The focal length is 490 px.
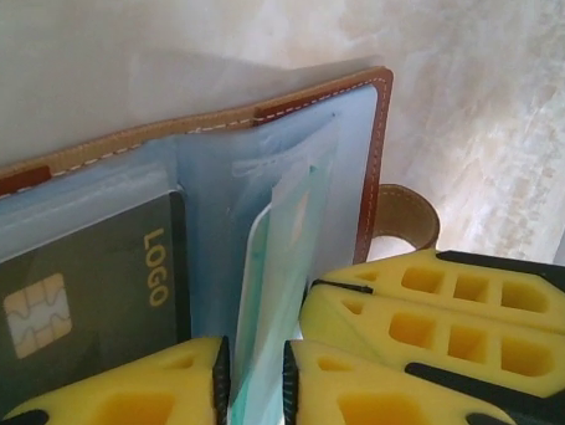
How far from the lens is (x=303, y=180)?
0.116m

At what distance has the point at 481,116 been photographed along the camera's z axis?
0.227 meters

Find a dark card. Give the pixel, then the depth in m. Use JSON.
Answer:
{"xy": [26, 341], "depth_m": 0.070}

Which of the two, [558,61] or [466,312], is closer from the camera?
[466,312]

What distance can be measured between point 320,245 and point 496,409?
0.075m

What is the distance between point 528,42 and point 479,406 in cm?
22.8

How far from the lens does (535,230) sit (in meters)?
0.441

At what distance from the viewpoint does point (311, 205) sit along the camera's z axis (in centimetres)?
12.5

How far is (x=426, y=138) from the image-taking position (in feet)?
0.617

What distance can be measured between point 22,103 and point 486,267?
0.118 metres

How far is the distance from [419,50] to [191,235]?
10.7 cm

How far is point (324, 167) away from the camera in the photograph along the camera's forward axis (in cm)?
12.6

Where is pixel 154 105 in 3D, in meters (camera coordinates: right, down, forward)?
(-0.023, -0.020, 0.088)

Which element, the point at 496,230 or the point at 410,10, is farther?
the point at 496,230

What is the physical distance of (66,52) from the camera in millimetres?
72

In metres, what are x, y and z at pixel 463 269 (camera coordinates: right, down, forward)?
(0.049, 0.015, 0.135)

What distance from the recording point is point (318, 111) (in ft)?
0.385

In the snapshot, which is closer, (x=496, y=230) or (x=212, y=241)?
(x=212, y=241)
